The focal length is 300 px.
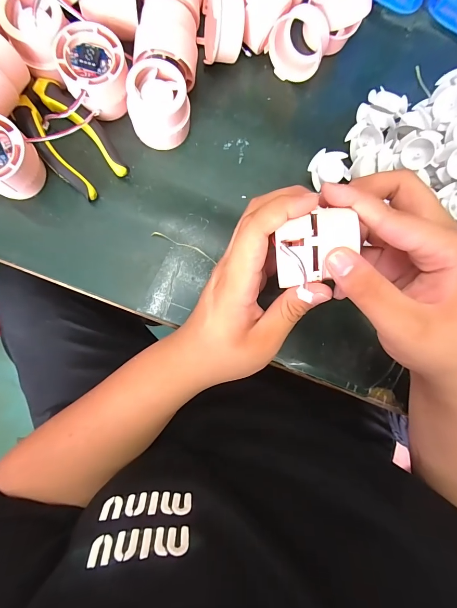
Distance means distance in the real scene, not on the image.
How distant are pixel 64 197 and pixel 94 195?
0.033 m

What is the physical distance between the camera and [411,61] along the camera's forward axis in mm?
328

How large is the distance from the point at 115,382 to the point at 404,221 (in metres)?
0.256

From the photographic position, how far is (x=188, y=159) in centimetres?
29.6

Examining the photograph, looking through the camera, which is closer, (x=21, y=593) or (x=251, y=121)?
(x=21, y=593)

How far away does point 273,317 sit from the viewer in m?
0.216

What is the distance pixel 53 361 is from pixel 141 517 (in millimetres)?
294

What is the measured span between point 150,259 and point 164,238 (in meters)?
0.024

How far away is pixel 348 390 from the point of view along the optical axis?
0.986 feet

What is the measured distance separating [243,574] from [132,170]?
325 millimetres

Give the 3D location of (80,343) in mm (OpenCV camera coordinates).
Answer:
(-213, 58, 437)

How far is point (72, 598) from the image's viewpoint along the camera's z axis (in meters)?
0.174

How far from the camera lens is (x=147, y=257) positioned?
28.3 centimetres

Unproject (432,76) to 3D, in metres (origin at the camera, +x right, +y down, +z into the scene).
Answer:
(0.221, -0.247, 0.327)

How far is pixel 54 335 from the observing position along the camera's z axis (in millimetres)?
420

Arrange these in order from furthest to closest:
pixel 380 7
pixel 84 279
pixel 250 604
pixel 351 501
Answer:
pixel 380 7
pixel 84 279
pixel 351 501
pixel 250 604

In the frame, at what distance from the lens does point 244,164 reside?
0.303m

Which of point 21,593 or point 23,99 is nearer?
point 21,593

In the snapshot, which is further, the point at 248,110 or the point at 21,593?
the point at 248,110

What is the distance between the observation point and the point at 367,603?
0.171 metres

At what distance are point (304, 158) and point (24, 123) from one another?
0.842 ft

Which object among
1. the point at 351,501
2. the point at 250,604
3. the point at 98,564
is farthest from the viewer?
the point at 351,501

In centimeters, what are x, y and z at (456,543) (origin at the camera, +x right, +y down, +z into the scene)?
(16.1, 17.0, 21.4)
